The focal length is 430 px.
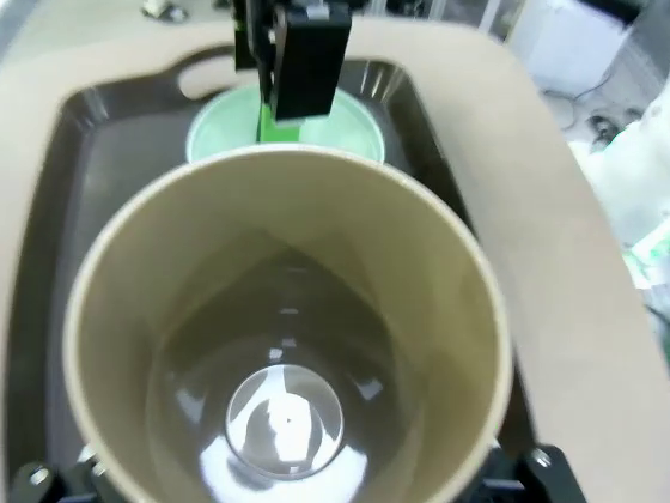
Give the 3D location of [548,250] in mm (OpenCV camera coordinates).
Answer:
(162, -1, 303)

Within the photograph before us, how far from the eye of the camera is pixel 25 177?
0.28 metres

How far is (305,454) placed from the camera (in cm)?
14.6

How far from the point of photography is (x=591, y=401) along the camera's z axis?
0.809 ft

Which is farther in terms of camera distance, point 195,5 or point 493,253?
point 195,5

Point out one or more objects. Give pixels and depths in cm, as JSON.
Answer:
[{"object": "tan-brown tumbler", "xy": [290, 364], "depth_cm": 16.4}]

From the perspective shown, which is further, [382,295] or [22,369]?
[22,369]

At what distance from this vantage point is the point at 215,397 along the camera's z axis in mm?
149

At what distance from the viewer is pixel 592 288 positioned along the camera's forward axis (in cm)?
29.2

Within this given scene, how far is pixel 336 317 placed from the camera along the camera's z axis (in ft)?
0.51

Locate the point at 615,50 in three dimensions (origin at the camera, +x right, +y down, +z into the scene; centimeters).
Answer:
(134.8, -96.3, 161.7)

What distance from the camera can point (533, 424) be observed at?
20.6 cm

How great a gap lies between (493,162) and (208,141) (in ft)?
0.74

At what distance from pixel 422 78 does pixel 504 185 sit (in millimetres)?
135

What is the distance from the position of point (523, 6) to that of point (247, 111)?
76.99 inches

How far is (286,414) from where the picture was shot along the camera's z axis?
0.504ft

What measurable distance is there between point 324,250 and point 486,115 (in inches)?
11.75

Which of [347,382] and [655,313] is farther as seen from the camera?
[655,313]
